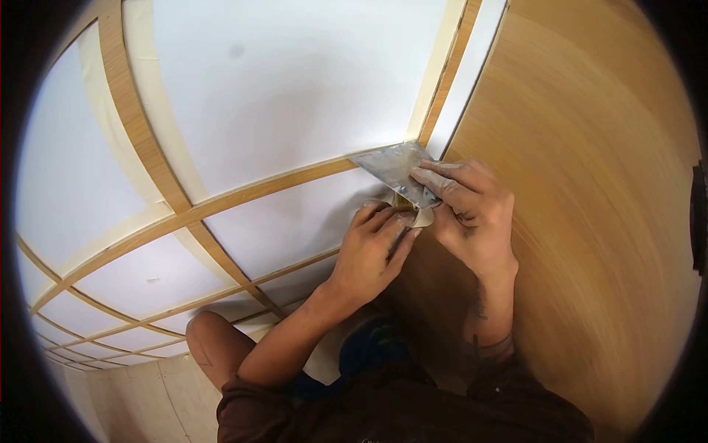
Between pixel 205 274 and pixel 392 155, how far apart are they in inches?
13.89

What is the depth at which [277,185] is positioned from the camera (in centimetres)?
23.1

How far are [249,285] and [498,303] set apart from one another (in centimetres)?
41.8

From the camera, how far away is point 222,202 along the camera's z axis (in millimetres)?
206

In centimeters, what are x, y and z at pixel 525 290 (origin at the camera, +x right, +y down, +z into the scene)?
(24.4, 10.8, 26.4)

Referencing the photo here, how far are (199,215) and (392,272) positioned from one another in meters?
0.242

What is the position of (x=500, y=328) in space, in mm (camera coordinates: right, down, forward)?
(189, 151, 243)

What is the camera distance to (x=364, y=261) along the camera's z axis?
0.869 feet

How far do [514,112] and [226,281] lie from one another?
51.3 cm

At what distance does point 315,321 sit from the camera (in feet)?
0.908

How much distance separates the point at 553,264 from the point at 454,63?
0.280m

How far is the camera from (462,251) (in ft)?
0.704

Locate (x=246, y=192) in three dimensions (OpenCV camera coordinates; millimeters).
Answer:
(-123, -28, 216)

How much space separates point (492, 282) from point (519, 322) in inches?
6.39

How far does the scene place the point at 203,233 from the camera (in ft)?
0.728

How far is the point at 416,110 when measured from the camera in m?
0.250

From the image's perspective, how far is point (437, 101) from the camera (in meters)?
0.244

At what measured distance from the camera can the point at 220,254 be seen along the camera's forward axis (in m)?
0.269
